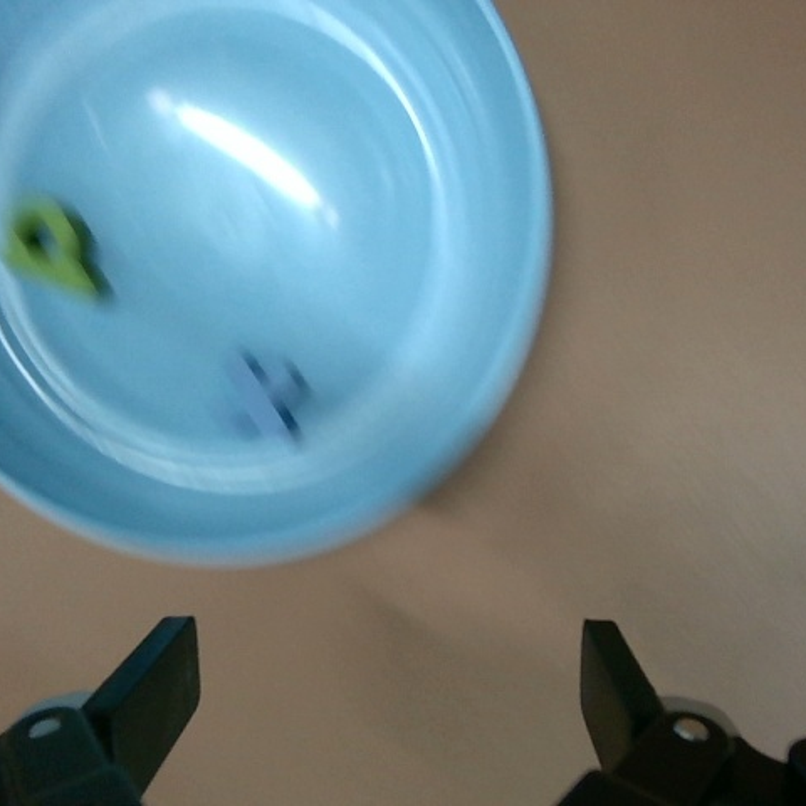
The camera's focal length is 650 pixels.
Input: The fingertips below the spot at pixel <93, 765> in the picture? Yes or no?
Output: No
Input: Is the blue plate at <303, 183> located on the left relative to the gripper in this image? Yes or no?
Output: Yes
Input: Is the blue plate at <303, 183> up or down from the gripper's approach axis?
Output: Up
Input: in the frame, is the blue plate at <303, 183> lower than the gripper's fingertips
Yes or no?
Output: No
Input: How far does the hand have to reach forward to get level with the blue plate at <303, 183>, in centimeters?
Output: Approximately 4.6 cm
